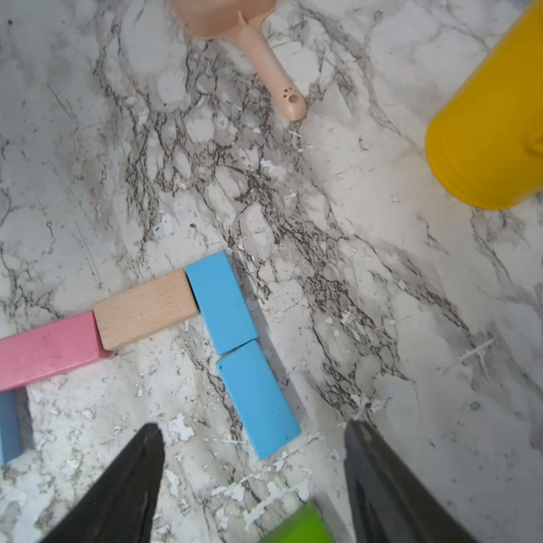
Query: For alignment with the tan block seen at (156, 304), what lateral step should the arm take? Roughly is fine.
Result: Best guess: 6cm left.
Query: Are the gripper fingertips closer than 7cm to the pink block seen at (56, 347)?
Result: No
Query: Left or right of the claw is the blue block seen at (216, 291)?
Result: For the blue block seen at (216, 291), it's left.
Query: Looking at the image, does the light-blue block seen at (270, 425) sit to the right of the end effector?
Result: Yes
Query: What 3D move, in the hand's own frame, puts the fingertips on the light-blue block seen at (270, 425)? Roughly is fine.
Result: You'd move 1cm right, 7cm down and 6cm forward.
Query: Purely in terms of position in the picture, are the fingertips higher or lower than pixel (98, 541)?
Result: The fingertips are higher in the picture.
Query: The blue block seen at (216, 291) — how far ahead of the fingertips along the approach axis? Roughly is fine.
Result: 11cm ahead.
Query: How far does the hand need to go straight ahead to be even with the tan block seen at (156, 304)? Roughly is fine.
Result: Around 10cm to go.
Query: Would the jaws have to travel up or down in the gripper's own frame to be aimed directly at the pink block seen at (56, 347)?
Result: It's down in the gripper's frame.
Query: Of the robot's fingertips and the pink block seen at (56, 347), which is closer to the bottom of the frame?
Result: The robot's fingertips are closer to the bottom edge than the pink block seen at (56, 347).
